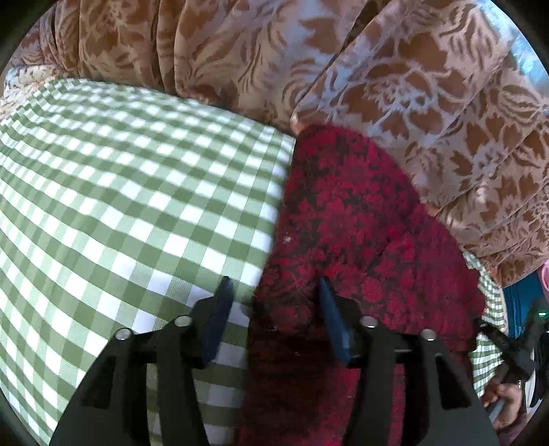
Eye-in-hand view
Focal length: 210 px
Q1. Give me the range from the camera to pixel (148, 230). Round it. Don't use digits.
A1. Five inches

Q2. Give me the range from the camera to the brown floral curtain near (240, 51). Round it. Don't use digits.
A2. Seven inches

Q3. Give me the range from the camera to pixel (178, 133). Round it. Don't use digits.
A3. Seven inches

